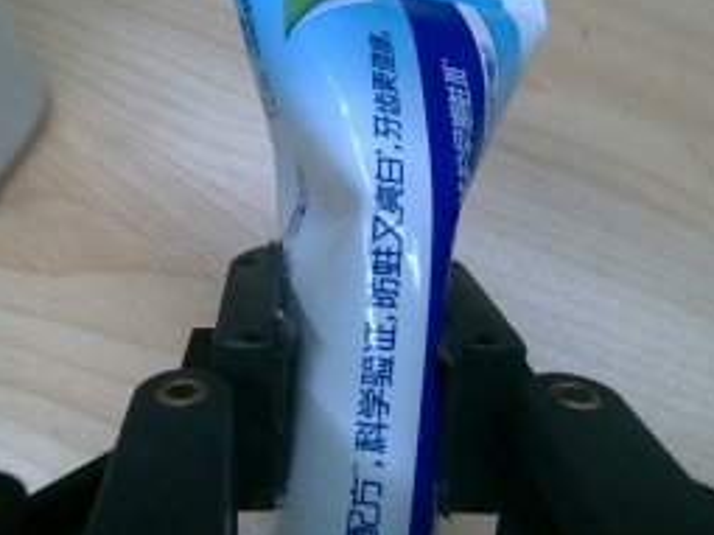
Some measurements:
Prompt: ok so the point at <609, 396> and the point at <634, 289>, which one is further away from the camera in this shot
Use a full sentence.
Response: Of the point at <609, 396> and the point at <634, 289>, the one with the larger depth is the point at <634, 289>.

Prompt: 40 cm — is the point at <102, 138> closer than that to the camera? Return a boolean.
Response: true

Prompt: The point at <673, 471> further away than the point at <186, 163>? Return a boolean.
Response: false

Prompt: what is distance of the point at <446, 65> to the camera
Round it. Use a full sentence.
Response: The depth of the point at <446, 65> is 8 cm.

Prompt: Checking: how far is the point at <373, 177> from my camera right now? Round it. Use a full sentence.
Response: In camera coordinates, the point at <373, 177> has a depth of 8 cm.

